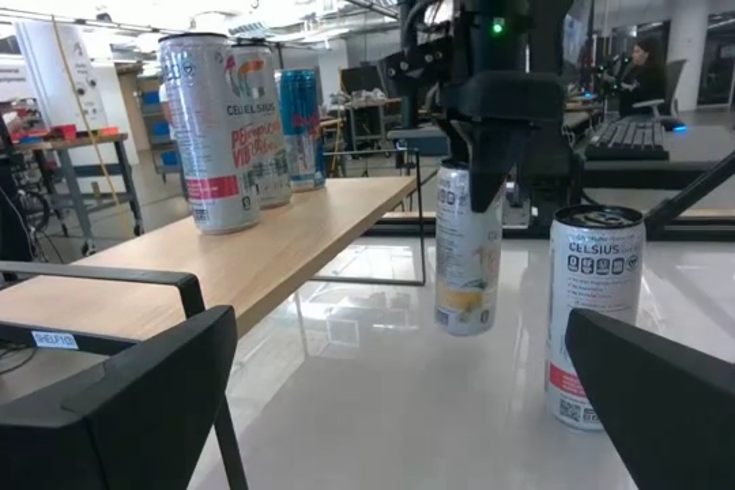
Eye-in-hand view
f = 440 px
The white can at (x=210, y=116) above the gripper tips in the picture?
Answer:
yes
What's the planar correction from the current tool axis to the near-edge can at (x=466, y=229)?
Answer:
7.4 centimetres right and 5.4 centimetres down
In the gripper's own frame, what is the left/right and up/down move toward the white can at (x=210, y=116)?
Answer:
13.0 centimetres left and 3.6 centimetres up
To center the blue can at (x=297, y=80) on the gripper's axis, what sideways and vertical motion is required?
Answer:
8.4 centimetres left and 6.4 centimetres up
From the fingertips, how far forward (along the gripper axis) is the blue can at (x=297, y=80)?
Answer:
roughly 41.7 centimetres
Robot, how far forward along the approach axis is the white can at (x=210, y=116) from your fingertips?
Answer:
roughly 26.0 centimetres
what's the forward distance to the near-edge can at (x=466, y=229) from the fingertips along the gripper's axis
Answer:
roughly 25.3 centimetres
